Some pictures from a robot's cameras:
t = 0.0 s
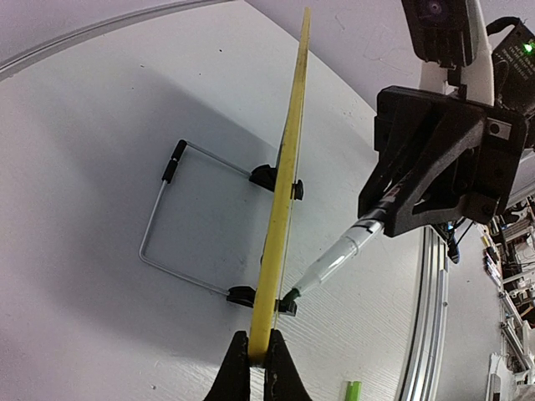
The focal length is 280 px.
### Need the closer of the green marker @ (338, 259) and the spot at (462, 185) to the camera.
The green marker @ (338, 259)

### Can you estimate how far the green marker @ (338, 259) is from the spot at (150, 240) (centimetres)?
21.6 centimeters

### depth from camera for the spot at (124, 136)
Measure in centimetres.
30.2 centimeters

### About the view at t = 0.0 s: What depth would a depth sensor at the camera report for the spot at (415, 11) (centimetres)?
10.8 centimeters

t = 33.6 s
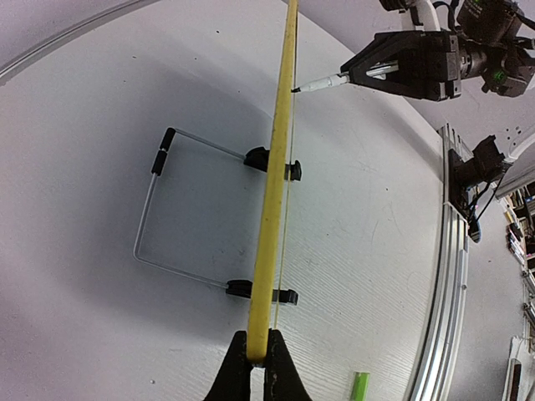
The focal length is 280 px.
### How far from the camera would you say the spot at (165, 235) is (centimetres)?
27.2 centimeters

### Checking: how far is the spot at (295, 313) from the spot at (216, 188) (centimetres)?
16.5 centimeters

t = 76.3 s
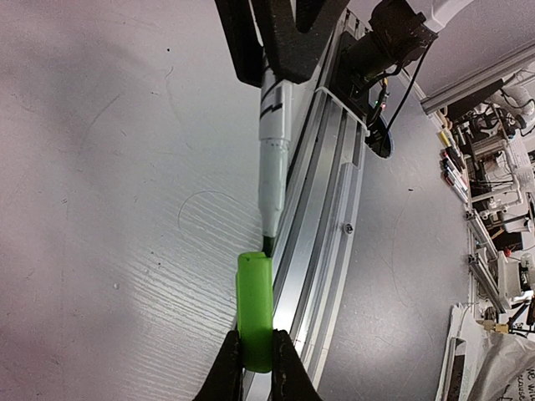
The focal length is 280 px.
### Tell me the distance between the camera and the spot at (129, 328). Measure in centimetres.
16.0 centimeters

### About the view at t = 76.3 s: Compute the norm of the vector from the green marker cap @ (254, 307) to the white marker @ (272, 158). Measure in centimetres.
4.6 centimeters

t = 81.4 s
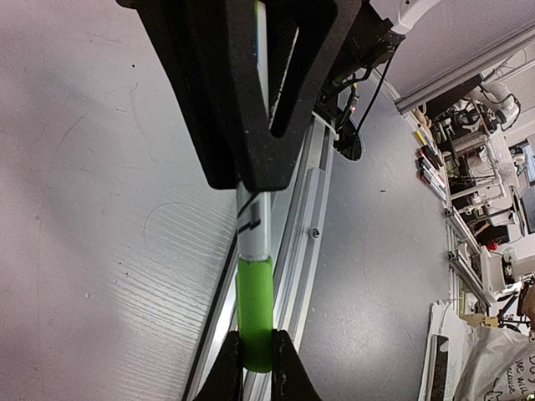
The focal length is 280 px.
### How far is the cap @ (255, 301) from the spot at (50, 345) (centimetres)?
16.4 centimeters

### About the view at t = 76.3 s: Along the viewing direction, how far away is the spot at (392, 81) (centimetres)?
51.3 centimeters

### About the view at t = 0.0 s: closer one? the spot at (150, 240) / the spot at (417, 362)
The spot at (150, 240)

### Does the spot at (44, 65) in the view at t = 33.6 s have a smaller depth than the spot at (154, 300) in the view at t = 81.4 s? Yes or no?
No

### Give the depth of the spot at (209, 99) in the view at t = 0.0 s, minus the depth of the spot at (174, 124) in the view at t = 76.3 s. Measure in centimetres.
17.7 centimeters

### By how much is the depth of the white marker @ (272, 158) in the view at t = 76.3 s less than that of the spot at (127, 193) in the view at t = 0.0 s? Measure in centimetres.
19.1 centimeters

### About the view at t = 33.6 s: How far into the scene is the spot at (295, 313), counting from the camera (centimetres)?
29.4 centimeters

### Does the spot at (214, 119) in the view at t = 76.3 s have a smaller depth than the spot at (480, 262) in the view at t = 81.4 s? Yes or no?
Yes

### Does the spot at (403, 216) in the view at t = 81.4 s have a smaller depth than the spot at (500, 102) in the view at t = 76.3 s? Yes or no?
Yes

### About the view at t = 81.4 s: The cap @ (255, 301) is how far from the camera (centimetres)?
8.2 centimeters

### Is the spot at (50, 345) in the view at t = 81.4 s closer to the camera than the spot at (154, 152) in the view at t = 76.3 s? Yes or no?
Yes

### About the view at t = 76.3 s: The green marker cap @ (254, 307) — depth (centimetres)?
8.4 centimeters

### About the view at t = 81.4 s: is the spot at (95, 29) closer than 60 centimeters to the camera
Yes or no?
Yes

